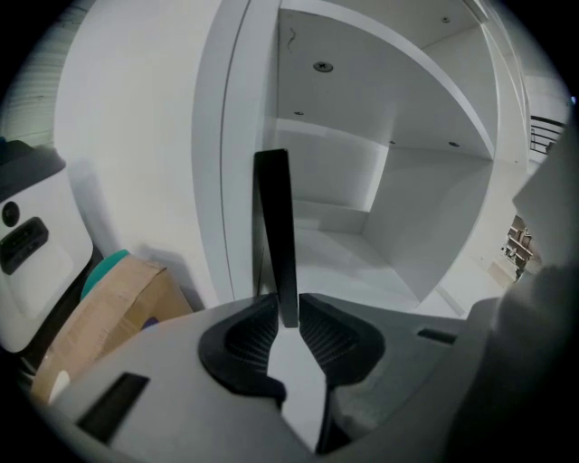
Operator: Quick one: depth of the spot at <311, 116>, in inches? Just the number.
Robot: 7.3
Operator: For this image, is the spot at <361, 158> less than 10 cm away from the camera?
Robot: no
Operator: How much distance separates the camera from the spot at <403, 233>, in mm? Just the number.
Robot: 215
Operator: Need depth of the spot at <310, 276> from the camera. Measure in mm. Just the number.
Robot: 200
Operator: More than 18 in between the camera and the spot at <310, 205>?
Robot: no
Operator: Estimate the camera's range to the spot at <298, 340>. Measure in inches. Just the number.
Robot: 5.2
